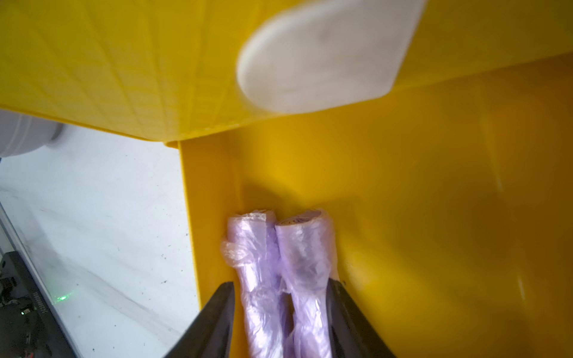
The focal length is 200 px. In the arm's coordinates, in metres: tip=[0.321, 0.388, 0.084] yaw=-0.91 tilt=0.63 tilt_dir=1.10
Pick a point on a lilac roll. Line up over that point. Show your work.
Lilac roll: at (305, 233)
Going straight down, the gripper lands at: (294, 273)
Offset right in the picture ≈ 0.007 m
Offset up in the picture ≈ 0.024 m
Picture right, in the arm's axes = (cos(yaw), sin(yaw)) = (cos(-0.91), sin(-0.91)) = (0.614, -0.790)
Picture up, in the arm's axes = (-sin(yaw), cos(yaw)) = (0.790, 0.614)
Move = offset right × picture right + offset up × picture up = 0.007 × (0.614, -0.790) + 0.024 × (0.790, 0.614) = (0.023, 0.009) m
New position = tip + move = (0.321, 0.388) + (0.023, 0.009) = (0.344, 0.397) m
Length of the move = √(0.023² + 0.009²) = 0.025 m
Lined up to begin with (within 0.02 m)? 0.025 ≥ 0.02, so no
